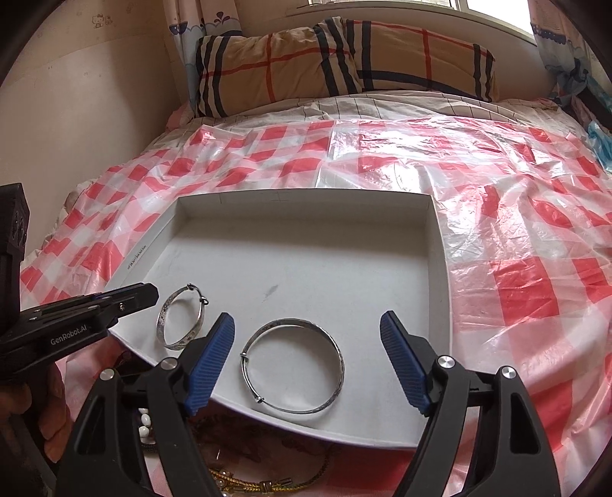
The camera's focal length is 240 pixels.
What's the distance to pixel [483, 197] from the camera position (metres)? 0.192 metres
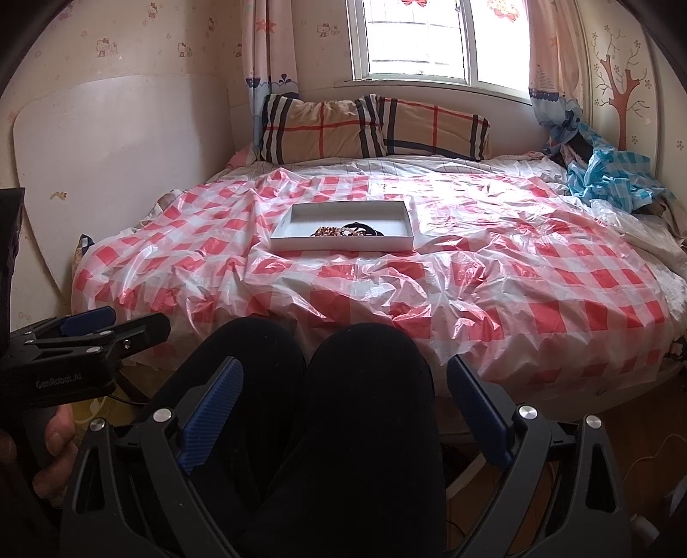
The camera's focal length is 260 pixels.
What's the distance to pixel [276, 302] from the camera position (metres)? 0.358 metres
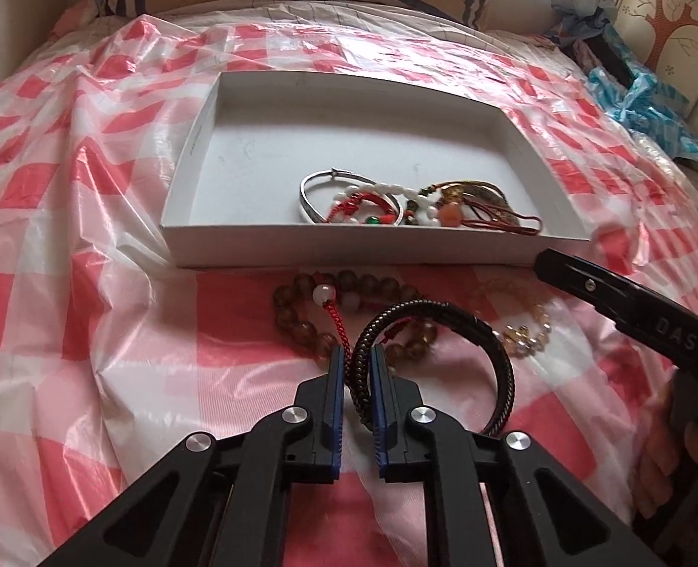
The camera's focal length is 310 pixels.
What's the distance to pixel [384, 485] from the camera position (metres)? 0.102 metres
